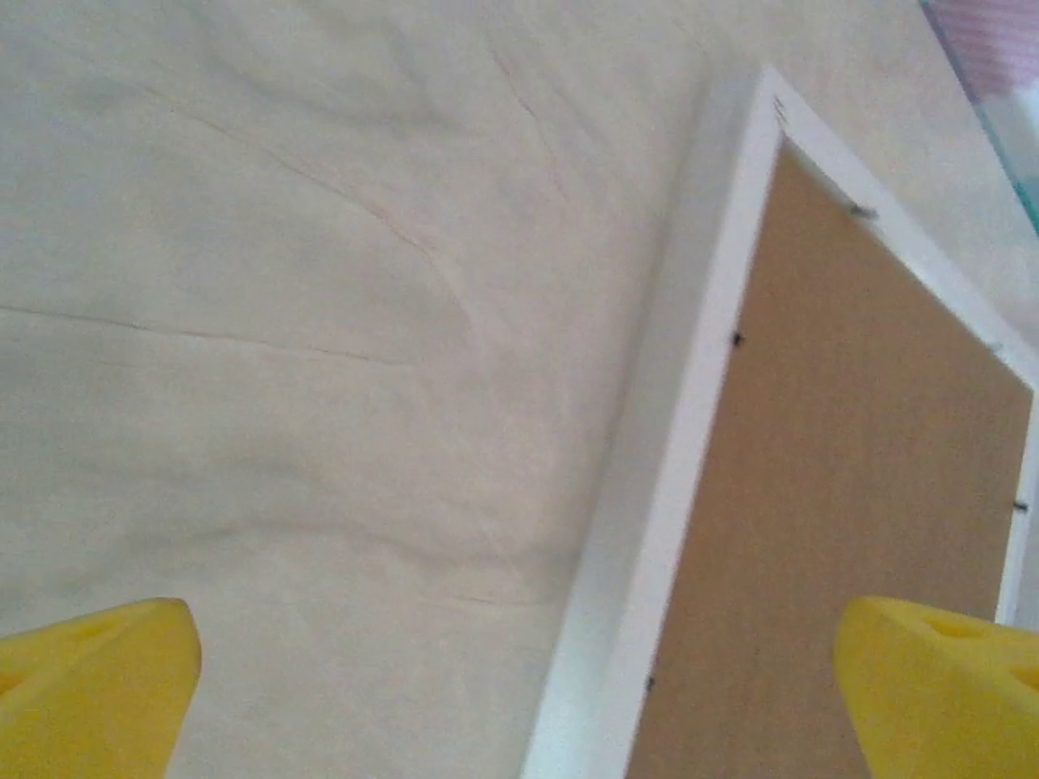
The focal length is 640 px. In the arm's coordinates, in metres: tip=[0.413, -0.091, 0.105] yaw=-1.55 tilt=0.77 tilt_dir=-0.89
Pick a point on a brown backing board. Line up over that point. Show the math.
Brown backing board: at (867, 437)
Where the gripper would land: (309, 528)
Error right in the picture ≈ 0.253 m
Error up in the picture ≈ 0.010 m
Picture right, in the arm's axes = (cos(yaw), sin(yaw)) = (cos(-1.55), sin(-1.55)) = (0.021, -1.000)
Picture up, in the arm's axes = (-sin(yaw), cos(yaw)) = (1.000, 0.021)
Move = error right × picture right + error up × picture up = 0.253 × (0.021, -1.000) + 0.010 × (1.000, 0.021) = (0.015, -0.253) m
New position = tip + move = (0.413, -0.091) + (0.015, -0.253) = (0.428, -0.344) m
Distance to move = √(0.015² + (-0.253)²) = 0.253 m
Lined up to begin with (within 0.02 m)? 0.253 ≥ 0.02, so no
